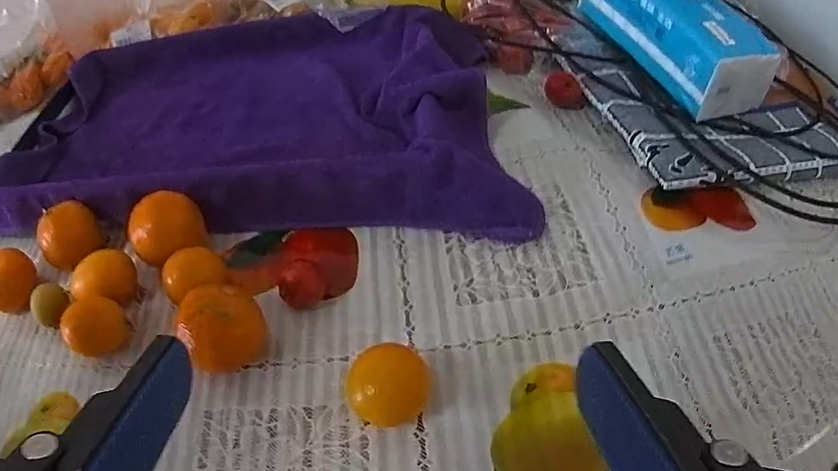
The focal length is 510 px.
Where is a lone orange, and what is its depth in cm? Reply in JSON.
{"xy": [388, 383], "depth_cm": 18.8}
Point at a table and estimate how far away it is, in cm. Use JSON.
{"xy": [742, 328], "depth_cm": 20.3}
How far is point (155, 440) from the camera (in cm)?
8.7
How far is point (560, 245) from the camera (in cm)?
25.7
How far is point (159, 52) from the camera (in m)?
0.429
